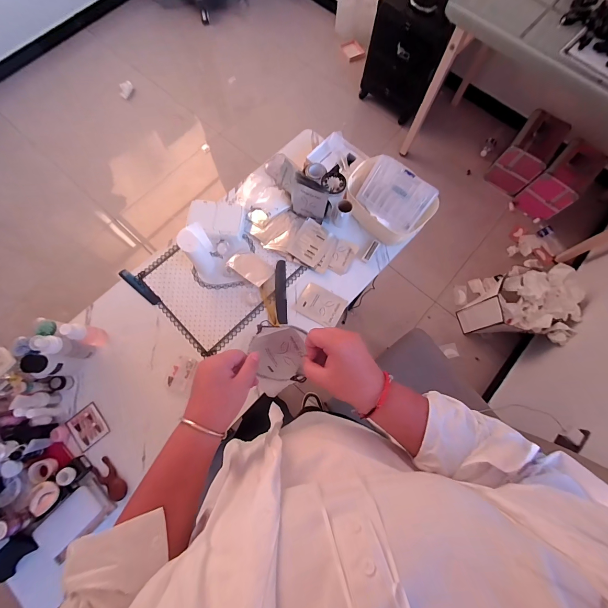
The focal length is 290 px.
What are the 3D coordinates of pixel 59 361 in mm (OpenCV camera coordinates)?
(-498, 118, 599)

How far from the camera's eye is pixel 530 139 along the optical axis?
4.772 feet

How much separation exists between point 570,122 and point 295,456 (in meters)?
2.169

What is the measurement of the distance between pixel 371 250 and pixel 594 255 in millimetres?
1490

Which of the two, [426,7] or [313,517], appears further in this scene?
[426,7]

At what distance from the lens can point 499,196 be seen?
5.516 feet

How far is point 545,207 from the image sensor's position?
153.5cm

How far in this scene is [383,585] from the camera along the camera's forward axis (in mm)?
188

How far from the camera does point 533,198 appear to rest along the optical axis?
155.8 centimetres

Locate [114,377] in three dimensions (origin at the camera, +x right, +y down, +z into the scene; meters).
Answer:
(-0.433, 0.168, 0.669)

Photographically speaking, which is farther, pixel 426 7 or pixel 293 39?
pixel 293 39

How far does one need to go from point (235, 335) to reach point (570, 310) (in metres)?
1.354

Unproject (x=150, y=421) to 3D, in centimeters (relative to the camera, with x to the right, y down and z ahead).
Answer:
(-33.7, 25.9, 64.3)

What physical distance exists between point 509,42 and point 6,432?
1830 mm

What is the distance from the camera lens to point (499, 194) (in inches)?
65.99

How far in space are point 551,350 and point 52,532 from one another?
5.540 feet

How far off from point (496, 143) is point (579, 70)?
74.9cm

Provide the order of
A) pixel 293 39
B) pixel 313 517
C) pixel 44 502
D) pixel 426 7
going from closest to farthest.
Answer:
pixel 313 517 → pixel 44 502 → pixel 426 7 → pixel 293 39

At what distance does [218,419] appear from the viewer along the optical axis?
367 millimetres

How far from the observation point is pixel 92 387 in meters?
0.660

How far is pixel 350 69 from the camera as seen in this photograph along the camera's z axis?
199.2 centimetres

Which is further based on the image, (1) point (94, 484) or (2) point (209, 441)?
(1) point (94, 484)

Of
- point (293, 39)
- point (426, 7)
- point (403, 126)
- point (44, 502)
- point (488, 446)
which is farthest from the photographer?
point (293, 39)
